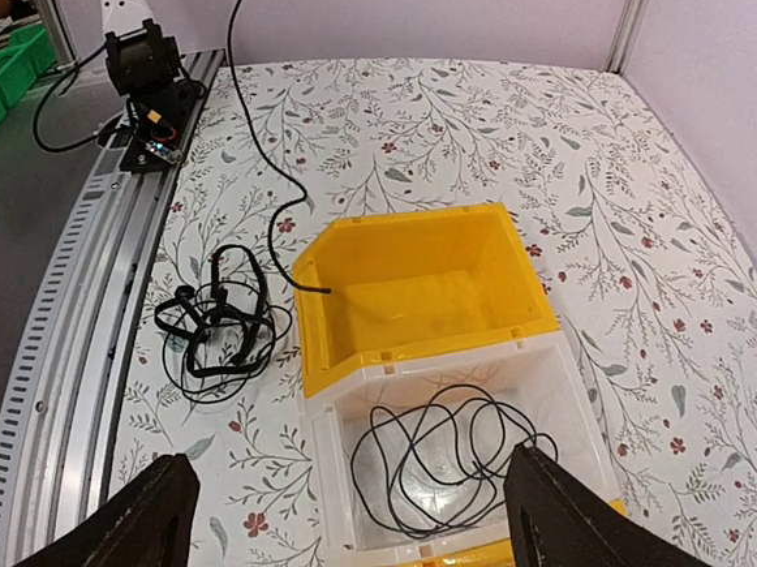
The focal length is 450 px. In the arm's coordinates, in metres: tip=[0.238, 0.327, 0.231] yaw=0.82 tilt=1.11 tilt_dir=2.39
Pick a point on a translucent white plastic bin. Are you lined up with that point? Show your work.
Translucent white plastic bin: pixel (529, 374)
Where the gripper would land if it went straight down: (350, 524)
Offset right in the image ≈ 0.136 m
Offset up in the image ≈ 0.097 m
Image right, in the arm's axes = (cos(yaw), sin(yaw)) = (cos(0.82), sin(0.82)) = (0.682, 0.731)
Image up, in the arm's axes = (-sin(yaw), cos(yaw)) = (-0.731, 0.682)
Move = offset right · image right + offset up · image up = 0.136 · (0.682, 0.731) + 0.097 · (-0.731, 0.682) = (0.022, 0.166) m
New position = tip + move = (0.238, 0.327) + (0.022, 0.166) = (0.260, 0.493) m
Distance to move = √(0.022² + 0.166²) = 0.167 m
Lined up (within 0.02 m)? 0.167 ≥ 0.02, so no
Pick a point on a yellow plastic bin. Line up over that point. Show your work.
Yellow plastic bin: pixel (428, 283)
Where the gripper would land if it went straight down: (350, 524)
Offset right in the image ≈ 0.075 m
Offset up in the image ≈ 0.203 m
Image right, in the arm's axes = (cos(yaw), sin(yaw)) = (cos(0.82), sin(0.82)) = (0.682, 0.731)
Image up, in the arm's axes = (-sin(yaw), cos(yaw)) = (-0.731, 0.682)
Move = offset right · image right + offset up · image up = 0.075 · (0.682, 0.731) + 0.203 · (-0.731, 0.682) = (-0.097, 0.193) m
New position = tip + move = (0.238, 0.327) + (-0.097, 0.193) = (0.141, 0.520) m
Distance to move = √((-0.097)² + 0.193²) = 0.216 m
Lined up before moving (within 0.02 m)? 0.216 ≥ 0.02, so no
